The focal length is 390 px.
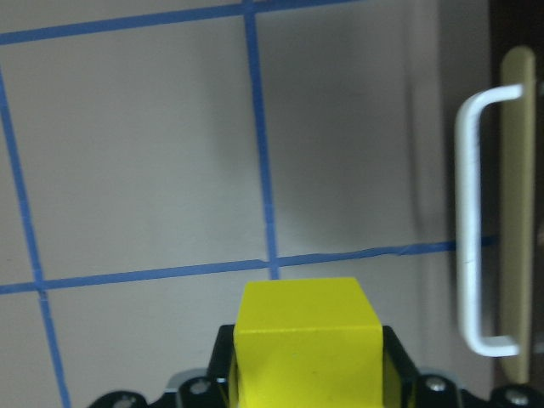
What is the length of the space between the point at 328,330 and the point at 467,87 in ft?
1.077

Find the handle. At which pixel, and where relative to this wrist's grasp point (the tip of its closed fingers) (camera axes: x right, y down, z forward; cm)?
(467, 230), offset (13.4, -3.8, 13.9)

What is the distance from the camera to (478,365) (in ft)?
1.391

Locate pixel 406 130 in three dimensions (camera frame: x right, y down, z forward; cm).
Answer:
(12.7, -7.2, 37.9)

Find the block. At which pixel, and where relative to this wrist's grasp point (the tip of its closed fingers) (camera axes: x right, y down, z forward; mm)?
(306, 314), offset (-1, -18, -16)

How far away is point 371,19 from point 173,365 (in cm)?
40.1

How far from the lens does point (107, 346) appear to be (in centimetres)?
42.0

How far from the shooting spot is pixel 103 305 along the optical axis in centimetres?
41.1

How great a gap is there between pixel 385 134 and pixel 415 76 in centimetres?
6.0

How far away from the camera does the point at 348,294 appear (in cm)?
15.8

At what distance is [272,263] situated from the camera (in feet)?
1.324

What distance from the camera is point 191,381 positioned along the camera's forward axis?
4.47 inches

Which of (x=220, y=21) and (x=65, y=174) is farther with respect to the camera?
(x=65, y=174)

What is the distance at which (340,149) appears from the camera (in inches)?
15.06

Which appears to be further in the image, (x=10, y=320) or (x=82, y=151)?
(x=10, y=320)

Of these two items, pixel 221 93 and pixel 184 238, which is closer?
pixel 221 93

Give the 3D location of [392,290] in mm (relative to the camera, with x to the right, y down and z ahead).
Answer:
(122, 88, 409)

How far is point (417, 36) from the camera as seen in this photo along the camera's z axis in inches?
14.32

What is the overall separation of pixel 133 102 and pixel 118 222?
119 millimetres
